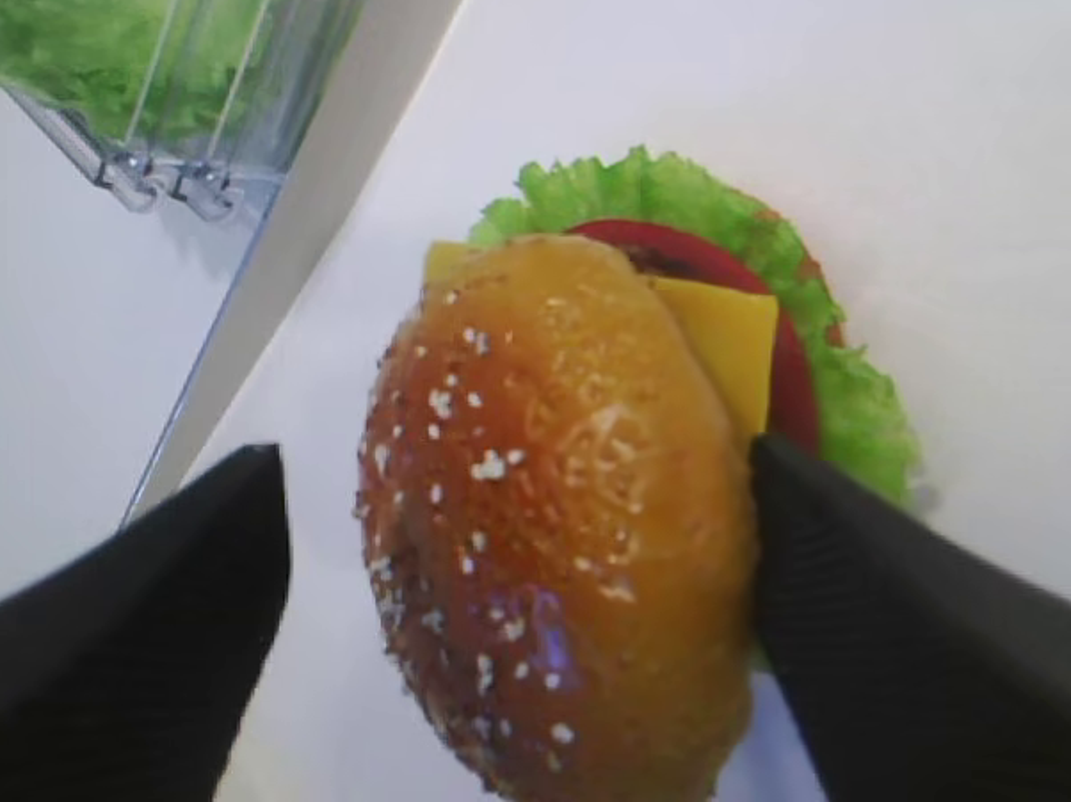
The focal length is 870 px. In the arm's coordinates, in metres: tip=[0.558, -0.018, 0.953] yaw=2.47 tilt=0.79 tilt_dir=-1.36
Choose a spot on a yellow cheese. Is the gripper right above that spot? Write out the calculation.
Yellow cheese: pixel (724, 322)
Going straight down, the gripper lands at: (510, 535)
Gap right in the image ≈ 0.016 m
Gap up in the image ≈ 0.032 m
Image right, in the arm's axes = (cos(yaw), sin(yaw)) = (cos(2.47), sin(2.47)) = (-0.783, 0.622)
Image up, in the arm's axes = (-sin(yaw), cos(yaw)) = (-0.622, -0.783)
Move = gap right · image right + gap up · image up = 0.016 · (-0.783, 0.622) + 0.032 · (-0.622, -0.783) = (-0.032, -0.015) m
New position = tip + move = (0.558, -0.018) + (-0.032, -0.015) = (0.526, -0.033) m
Length of the move = √((-0.032)² + (-0.015)²) = 0.035 m
Lined up (within 0.02 m)? 0.035 ≥ 0.02, so no
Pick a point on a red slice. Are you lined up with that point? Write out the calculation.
Red slice: pixel (666, 251)
Going straight down, the gripper lands at: (510, 535)
Gap right in the image ≈ -0.004 m
Gap up in the image ≈ 0.050 m
Image right, in the arm's axes = (cos(yaw), sin(yaw)) = (cos(2.47), sin(2.47)) = (-0.783, 0.622)
Image up, in the arm's axes = (-sin(yaw), cos(yaw)) = (-0.622, -0.783)
Move = gap right · image right + gap up · image up = -0.004 · (-0.783, 0.622) + 0.050 · (-0.622, -0.783) = (-0.028, -0.042) m
New position = tip + move = (0.558, -0.018) + (-0.028, -0.042) = (0.530, -0.060) m
Length of the move = √((-0.028)² + (-0.042)²) = 0.050 m
Lined up (within 0.02 m)? 0.050 ≥ 0.02, so no
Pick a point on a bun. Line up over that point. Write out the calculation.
Bun: pixel (559, 516)
Going straight down, the gripper lands at: (510, 535)
Gap right in the image ≈ 0.016 m
Gap up in the image ≈ 0.005 m
Image right, in the arm's axes = (cos(yaw), sin(yaw)) = (cos(2.47), sin(2.47)) = (-0.783, 0.622)
Image up, in the arm's axes = (-sin(yaw), cos(yaw)) = (-0.622, -0.783)
Move = gap right · image right + gap up · image up = 0.016 · (-0.783, 0.622) + 0.005 · (-0.622, -0.783) = (-0.016, 0.006) m
New position = tip + move = (0.558, -0.018) + (-0.016, 0.006) = (0.542, -0.012) m
Length of the move = √((-0.016)² + 0.006²) = 0.017 m
Already lined up (within 0.02 m)? 0.017 < 0.02, so yes
